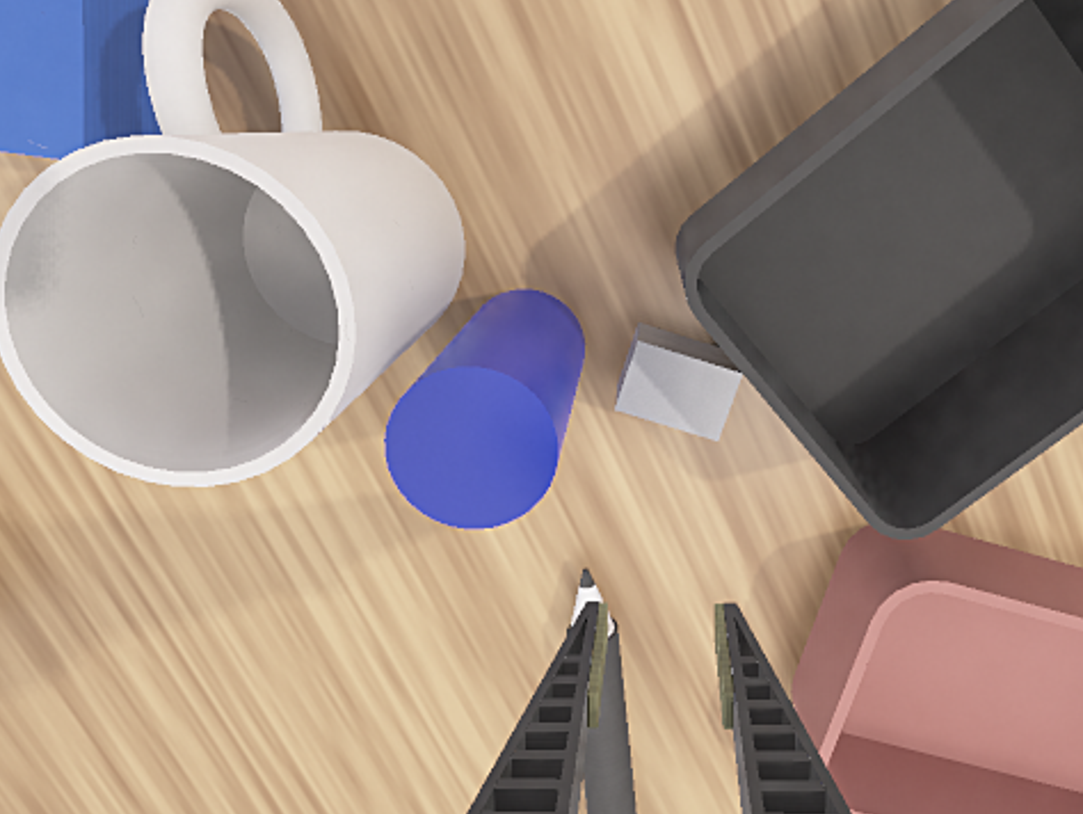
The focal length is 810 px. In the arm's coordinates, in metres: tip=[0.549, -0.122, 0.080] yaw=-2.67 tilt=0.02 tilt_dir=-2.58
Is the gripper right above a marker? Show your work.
Marker: at (608, 746)
Spot straight below the gripper: (655, 454)
Offset right in the picture ≈ -0.014 m
Offset up in the picture ≈ -0.094 m
Picture right, in the arm's axes = (cos(yaw), sin(yaw)) = (cos(-2.67), sin(-2.67)) = (-0.891, -0.454)
Picture up, in the arm's axes = (-sin(yaw), cos(yaw)) = (0.454, -0.891)
Move = offset right × picture right + offset up × picture up = -0.014 × (-0.891, -0.454) + (-0.094) × (0.454, -0.891) = (-0.030, 0.090) m
Goal = tip + move = (0.549, -0.122) + (-0.030, 0.090) = (0.519, -0.032) m
Length of the move = √((-0.030)² + 0.090²) = 0.095 m
Lined up (within 0.02 m)? 0.095 ≥ 0.02, so no
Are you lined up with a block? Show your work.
Block: at (677, 382)
Spot straight below the gripper: (655, 454)
Offset right in the picture ≈ 0.006 m
Offset up in the picture ≈ 0.032 m
Picture right, in the arm's axes = (cos(yaw), sin(yaw)) = (cos(-2.67), sin(-2.67)) = (-0.891, -0.454)
Picture up, in the arm's axes = (-sin(yaw), cos(yaw)) = (0.454, -0.891)
Move = offset right × picture right + offset up × picture up = 0.006 × (-0.891, -0.454) + 0.032 × (0.454, -0.891) = (0.009, -0.031) m
Goal = tip + move = (0.549, -0.122) + (0.009, -0.031) = (0.558, -0.153) m
Length of the move = √(0.009² + (-0.031)²) = 0.032 m
Lined up (within 0.02 m)? 0.032 ≥ 0.02, so no
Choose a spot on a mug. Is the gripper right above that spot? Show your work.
Mug: at (209, 270)
Spot straight below the gripper: (655, 454)
Offset right in the picture ≈ -0.121 m
Offset up in the picture ≈ 0.064 m
Picture right, in the arm's axes = (cos(yaw), sin(yaw)) = (cos(-2.67), sin(-2.67)) = (-0.891, -0.454)
Picture up, in the arm's axes = (-sin(yaw), cos(yaw)) = (0.454, -0.891)
Move = offset right × picture right + offset up × picture up = -0.121 × (-0.891, -0.454) + 0.064 × (0.454, -0.891) = (0.137, -0.002) m
Goal = tip + move = (0.549, -0.122) + (0.137, -0.002) = (0.686, -0.124) m
Length of the move = √(0.137² + (-0.002)²) = 0.137 m
Lined up (within 0.02 m)? 0.137 ≥ 0.02, so no
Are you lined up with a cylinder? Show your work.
Cylinder: at (490, 415)
Spot straight below the gripper: (655, 454)
Offset right in the picture ≈ -0.036 m
Offset up in the picture ≈ 0.043 m
Picture right, in the arm's axes = (cos(yaw), sin(yaw)) = (cos(-2.67), sin(-2.67)) = (-0.891, -0.454)
Picture up, in the arm's axes = (-sin(yaw), cos(yaw)) = (0.454, -0.891)
Move = offset right × picture right + offset up × picture up = -0.036 × (-0.891, -0.454) + 0.043 × (0.454, -0.891) = (0.052, -0.022) m
Goal = tip + move = (0.549, -0.122) + (0.052, -0.022) = (0.601, -0.144) m
Length of the move = √(0.052² + (-0.022)²) = 0.056 m
Lined up (within 0.02 m)? 0.056 ≥ 0.02, so no
